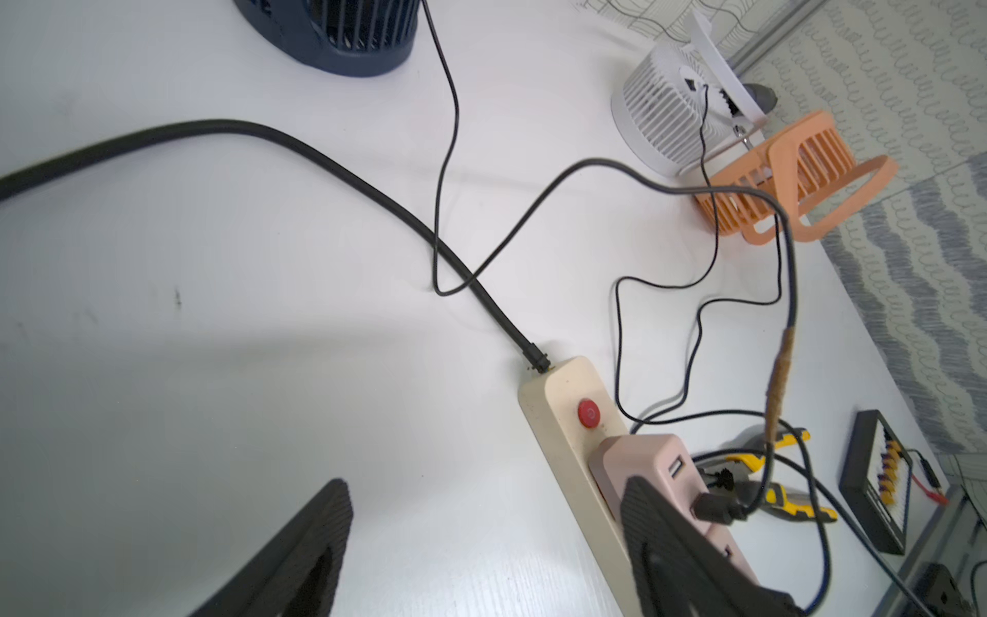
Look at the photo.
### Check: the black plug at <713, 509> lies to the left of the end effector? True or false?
false

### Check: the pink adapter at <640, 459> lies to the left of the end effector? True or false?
false

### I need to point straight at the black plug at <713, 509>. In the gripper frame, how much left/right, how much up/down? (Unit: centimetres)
right: 10.0, then down: 5.9

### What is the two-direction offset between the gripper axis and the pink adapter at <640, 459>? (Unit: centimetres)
right: 7.6, then down: 5.6

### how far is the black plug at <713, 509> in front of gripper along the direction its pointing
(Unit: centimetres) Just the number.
3.6

